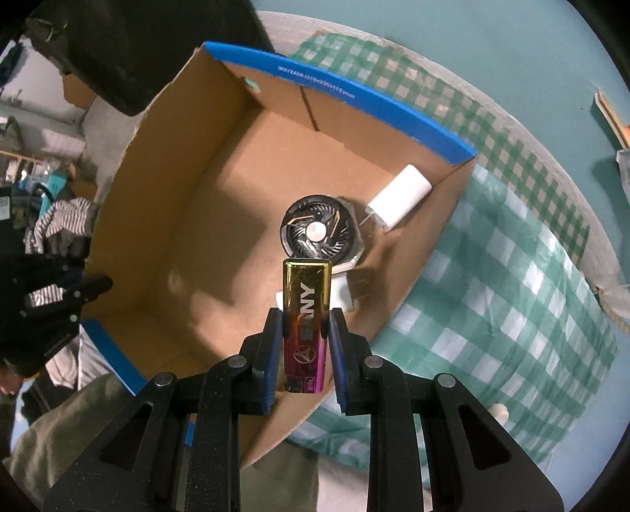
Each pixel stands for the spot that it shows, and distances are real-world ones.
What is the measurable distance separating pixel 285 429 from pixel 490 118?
793mm

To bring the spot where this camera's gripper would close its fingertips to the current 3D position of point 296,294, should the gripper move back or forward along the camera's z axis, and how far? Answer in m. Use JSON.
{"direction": "back", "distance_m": 0.020}

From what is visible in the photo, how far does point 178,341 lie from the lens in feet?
0.87

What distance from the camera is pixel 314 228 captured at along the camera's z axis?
0.603 feet

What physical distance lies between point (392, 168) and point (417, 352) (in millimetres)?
185

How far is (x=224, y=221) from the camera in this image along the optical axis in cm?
25.1

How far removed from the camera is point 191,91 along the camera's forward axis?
164mm

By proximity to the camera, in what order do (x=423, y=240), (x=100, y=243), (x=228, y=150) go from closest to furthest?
(x=423, y=240)
(x=100, y=243)
(x=228, y=150)

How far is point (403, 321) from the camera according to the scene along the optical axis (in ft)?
0.73

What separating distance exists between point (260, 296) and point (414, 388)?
0.20 metres

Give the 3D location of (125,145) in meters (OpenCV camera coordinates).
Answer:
(-1.175, -0.715, 1.141)

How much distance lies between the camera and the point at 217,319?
0.842 ft

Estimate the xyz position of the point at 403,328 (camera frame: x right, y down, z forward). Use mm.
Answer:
(99, 74, 221)

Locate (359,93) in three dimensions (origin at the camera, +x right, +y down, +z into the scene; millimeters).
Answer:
(33, -97, 121)

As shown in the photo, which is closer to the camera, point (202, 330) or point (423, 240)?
point (423, 240)

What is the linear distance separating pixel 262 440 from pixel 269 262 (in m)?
0.17

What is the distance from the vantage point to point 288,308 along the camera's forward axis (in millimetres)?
111

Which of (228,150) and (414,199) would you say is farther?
(228,150)

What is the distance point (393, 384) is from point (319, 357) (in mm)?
56

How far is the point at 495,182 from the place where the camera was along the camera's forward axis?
0.639 feet

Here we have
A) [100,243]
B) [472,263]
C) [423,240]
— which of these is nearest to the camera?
[423,240]

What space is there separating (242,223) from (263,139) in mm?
95

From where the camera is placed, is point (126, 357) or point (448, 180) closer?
point (448, 180)

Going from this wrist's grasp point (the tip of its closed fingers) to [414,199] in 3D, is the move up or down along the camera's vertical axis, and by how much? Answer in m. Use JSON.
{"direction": "up", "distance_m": 0.079}

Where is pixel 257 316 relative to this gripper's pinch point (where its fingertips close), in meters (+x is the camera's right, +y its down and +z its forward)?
(-0.051, 0.029, 0.118)

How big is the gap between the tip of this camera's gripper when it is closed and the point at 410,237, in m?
0.10

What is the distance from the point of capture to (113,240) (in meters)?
0.18
